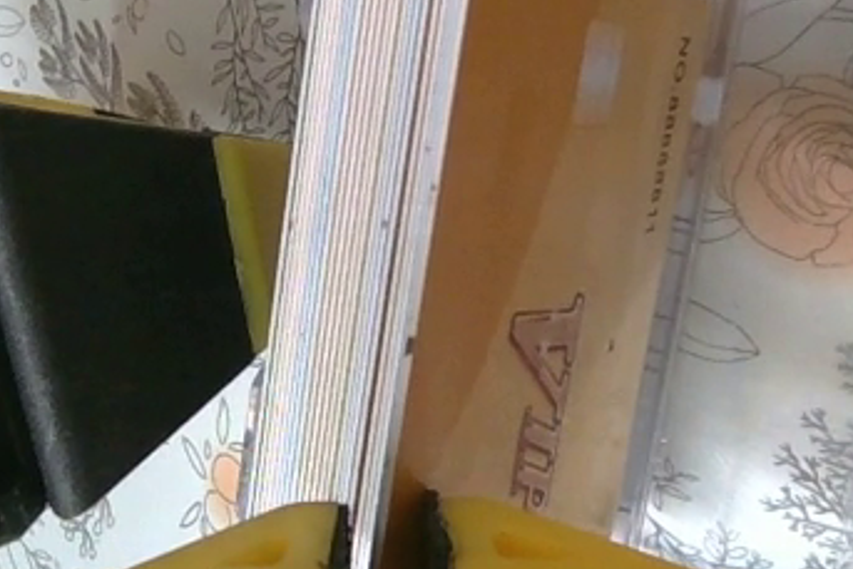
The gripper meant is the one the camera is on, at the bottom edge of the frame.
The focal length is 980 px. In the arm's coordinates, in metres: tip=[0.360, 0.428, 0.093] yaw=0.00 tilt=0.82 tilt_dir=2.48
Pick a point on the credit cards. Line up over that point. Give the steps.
Credit cards: at (356, 224)
Where the gripper would land: (387, 542)
Gap right in the picture ~ -0.001 m
Gap up in the picture ~ 0.030 m
Picture right, in the arm's axes = (cos(yaw), sin(yaw)) = (cos(0.00), sin(0.00)) = (1.000, 0.000)
Picture up, in the arm's axes = (-sin(yaw), cos(yaw)) = (0.000, 1.000)
Move = gap right * picture right + gap up * picture up = -0.001 * (1.000, 0.000) + 0.030 * (0.000, 1.000) = (-0.001, 0.030) m
New position = tip + move = (0.360, 0.428) + (-0.001, 0.030) = (0.359, 0.458) m
Length of the move = sqrt((-0.001)**2 + 0.030**2) = 0.030 m
Lined up before moving (within 0.02 m)? 0.030 >= 0.02, so no
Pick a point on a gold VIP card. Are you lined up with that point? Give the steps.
Gold VIP card: at (555, 249)
Where the gripper would land: (387, 542)
Gap right in the picture ~ 0.007 m
Gap up in the picture ~ 0.027 m
Picture right, in the arm's axes = (cos(yaw), sin(yaw)) = (cos(0.00), sin(0.00)) = (1.000, 0.000)
Picture up, in the arm's axes = (-sin(yaw), cos(yaw)) = (0.000, 1.000)
Move = gap right * picture right + gap up * picture up = 0.007 * (1.000, 0.000) + 0.027 * (0.000, 1.000) = (0.007, 0.027) m
New position = tip + move = (0.360, 0.428) + (0.007, 0.027) = (0.367, 0.455) m
Length of the move = sqrt(0.007**2 + 0.027**2) = 0.028 m
Lined up (within 0.02 m)? 0.028 >= 0.02, so no
